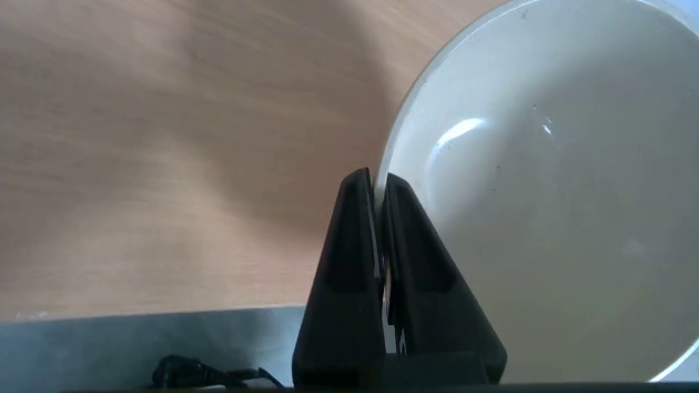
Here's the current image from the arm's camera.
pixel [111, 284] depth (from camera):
118mm
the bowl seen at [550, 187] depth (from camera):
181mm
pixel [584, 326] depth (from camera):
161mm
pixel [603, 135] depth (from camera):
171mm
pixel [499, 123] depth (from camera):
175mm
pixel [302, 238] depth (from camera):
166mm
